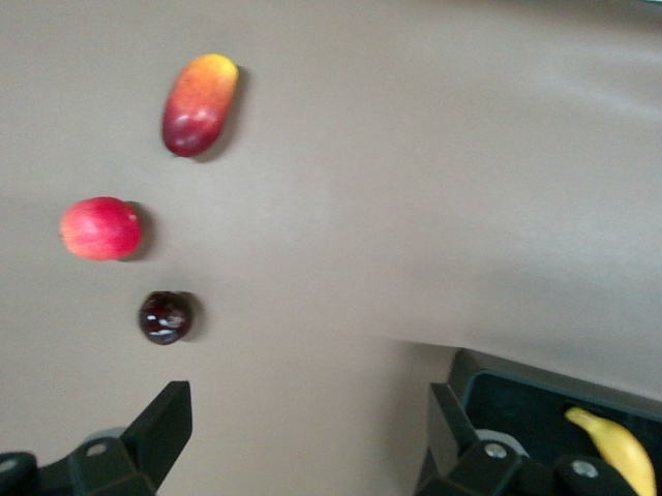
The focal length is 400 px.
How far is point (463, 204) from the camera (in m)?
0.455
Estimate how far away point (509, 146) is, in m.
0.446
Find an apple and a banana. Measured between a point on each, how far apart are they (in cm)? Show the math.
Apple: at (99, 227), depth ≈ 43.9 cm
Banana: at (614, 441), depth ≈ 42.2 cm
Offset across the image ≈ 60.1 cm
Depth offset = 43.9 - 42.2 = 1.7 cm
Straight-line distance = sqrt(offset across the image^2 + depth offset^2) = sqrt(60.1^2 + 1.7^2) = 60.1 cm
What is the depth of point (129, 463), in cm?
9.7
